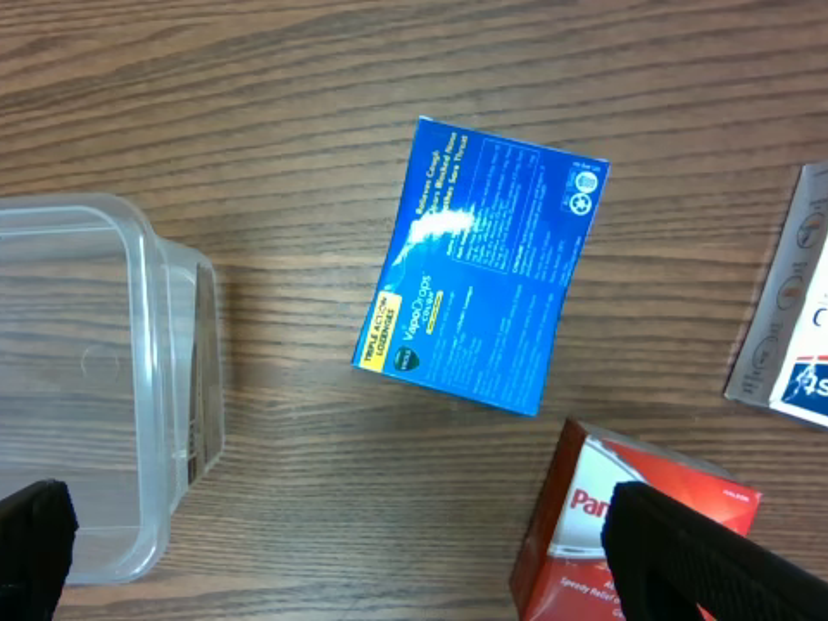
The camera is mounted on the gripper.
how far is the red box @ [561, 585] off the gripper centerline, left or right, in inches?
right: 3.8 in
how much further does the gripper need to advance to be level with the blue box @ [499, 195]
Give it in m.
0.162 m
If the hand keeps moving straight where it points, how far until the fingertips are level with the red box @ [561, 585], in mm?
91 mm
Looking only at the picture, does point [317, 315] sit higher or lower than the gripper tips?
higher
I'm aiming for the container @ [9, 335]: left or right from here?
left
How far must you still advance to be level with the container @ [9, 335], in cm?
19.5 cm
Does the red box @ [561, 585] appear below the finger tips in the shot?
yes
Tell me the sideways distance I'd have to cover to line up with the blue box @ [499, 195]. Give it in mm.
right: 70 mm
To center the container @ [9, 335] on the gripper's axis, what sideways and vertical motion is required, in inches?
left: 6.9 in, down: 2.7 in
